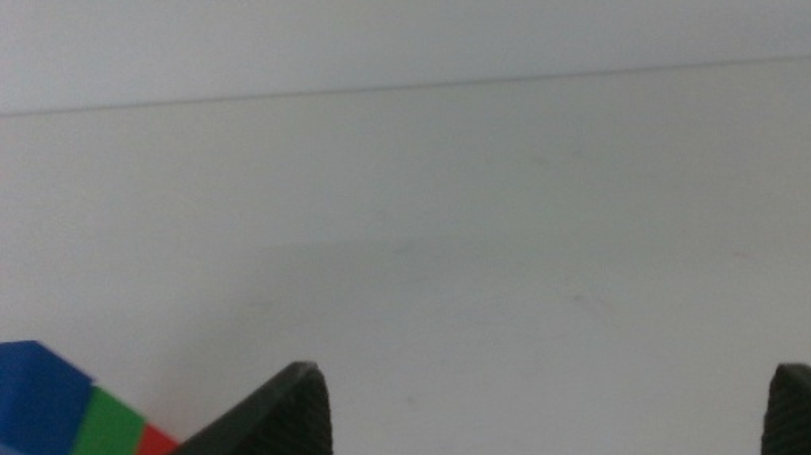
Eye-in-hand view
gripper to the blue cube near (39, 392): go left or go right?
left

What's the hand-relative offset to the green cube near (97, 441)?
left: 22.5cm, then down: 17.1cm, then forward: 21.8cm

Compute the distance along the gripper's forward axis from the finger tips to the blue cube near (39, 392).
roughly 19.8cm

